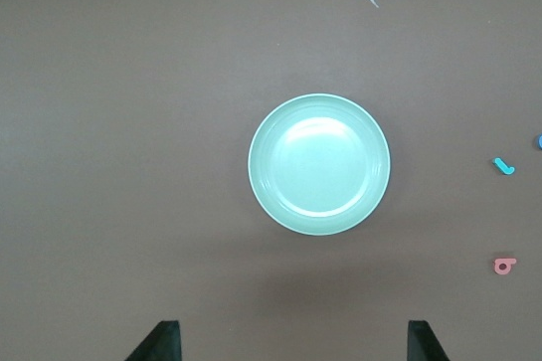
Straight-line distance, gripper fingertips to the green plate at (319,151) in mm? Answer in JSON.
=> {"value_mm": 405}
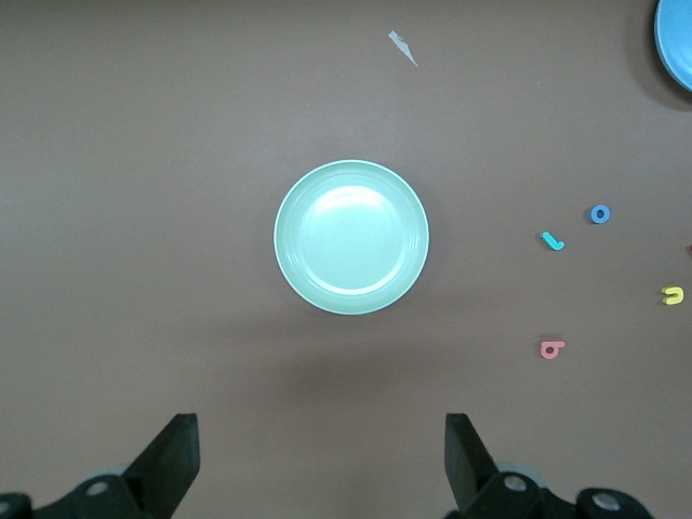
Straight-line distance, gripper fingertips to the green plate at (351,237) in mm? Answer in JSON.
=> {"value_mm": 402}
